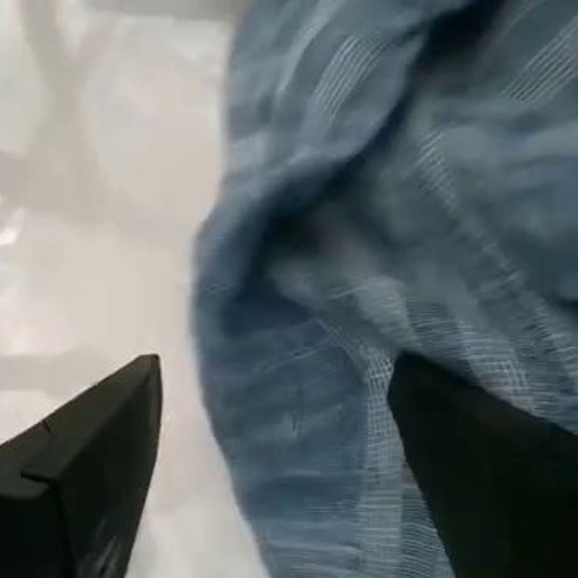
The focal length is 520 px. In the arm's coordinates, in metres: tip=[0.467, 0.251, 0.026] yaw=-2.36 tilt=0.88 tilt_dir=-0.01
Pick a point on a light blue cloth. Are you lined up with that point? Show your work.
Light blue cloth: at (477, 211)
Spot straight below the gripper: (305, 380)
Gap right in the picture ≈ 0.041 m
Gap up in the picture ≈ 0.030 m
Picture right, in the arm's axes = (cos(yaw), sin(yaw)) = (cos(-2.36), sin(-2.36)) = (-0.710, -0.704)
Picture up, in the arm's axes = (-sin(yaw), cos(yaw)) = (0.704, -0.710)
Move = gap right × picture right + gap up × picture up = 0.041 × (-0.710, -0.704) + 0.030 × (0.704, -0.710) = (-0.008, -0.050) m
New position = tip + move = (0.467, 0.251) + (-0.008, -0.050) = (0.459, 0.201) m
Length of the move = √((-0.008)² + (-0.050)²) = 0.051 m
Lined up (within 0.02 m)? 0.051 ≥ 0.02, so no
